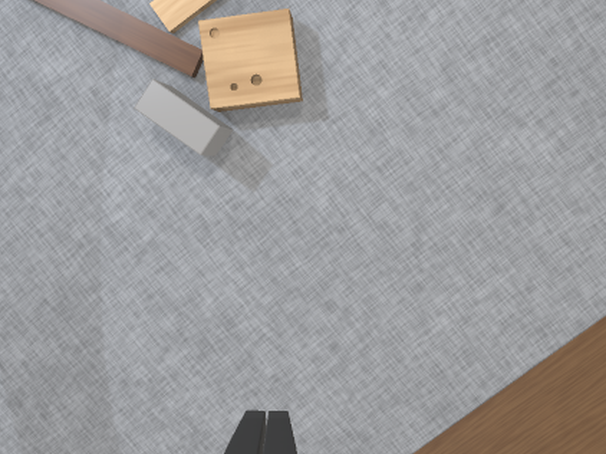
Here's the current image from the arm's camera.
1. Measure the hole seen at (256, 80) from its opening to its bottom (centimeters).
0.7
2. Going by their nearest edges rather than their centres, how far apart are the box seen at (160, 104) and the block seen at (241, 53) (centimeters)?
0.5
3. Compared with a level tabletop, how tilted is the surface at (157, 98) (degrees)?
0
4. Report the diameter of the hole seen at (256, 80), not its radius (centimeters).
0.8
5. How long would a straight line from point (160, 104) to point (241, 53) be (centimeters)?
6.8
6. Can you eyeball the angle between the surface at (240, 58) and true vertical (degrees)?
90
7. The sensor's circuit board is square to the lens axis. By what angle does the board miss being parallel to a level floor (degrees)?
9
